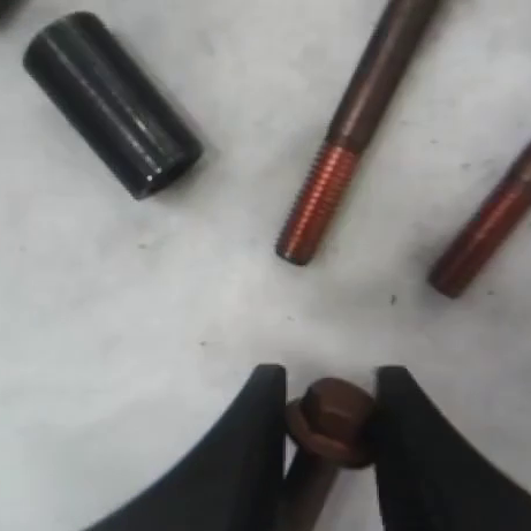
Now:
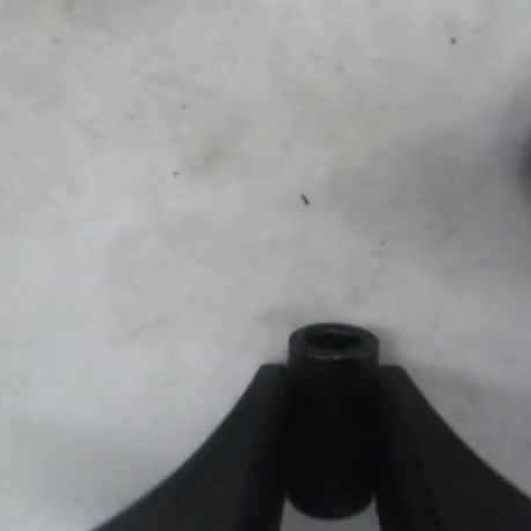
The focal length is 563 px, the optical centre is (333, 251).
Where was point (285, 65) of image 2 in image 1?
[451, 398]
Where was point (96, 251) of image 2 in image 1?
hidden
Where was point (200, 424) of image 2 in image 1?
out of view
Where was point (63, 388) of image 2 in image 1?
out of view
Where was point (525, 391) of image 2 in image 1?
out of view
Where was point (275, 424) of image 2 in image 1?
on the gripper
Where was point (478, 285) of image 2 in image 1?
out of view
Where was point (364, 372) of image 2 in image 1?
moved
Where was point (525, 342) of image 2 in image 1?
out of view
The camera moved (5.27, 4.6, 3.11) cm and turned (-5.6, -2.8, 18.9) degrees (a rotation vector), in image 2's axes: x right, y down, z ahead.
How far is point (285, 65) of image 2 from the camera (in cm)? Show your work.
In image 1: (451, 398)
Lens distortion: small
Without the rotation = (451, 398) rotated by (5.6, 2.8, -18.9) degrees = (510, 293)
Parallax in y = 293 − 65 = 228 px
Pixels from centre = 293 − 251 = 42 px
Depth = (focal length × move down − pixels from centre × move ahead) ÷ parallax = (563 × 4.6 − 42 × 3.11) ÷ 228 = (2589.8 − 130.62) ÷ 228 = 2459.18 ÷ 228 = 10.8 cm
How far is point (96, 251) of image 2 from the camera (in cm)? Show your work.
In image 1: hidden, so can't triangulate
Depth ≈ 11.3 cm
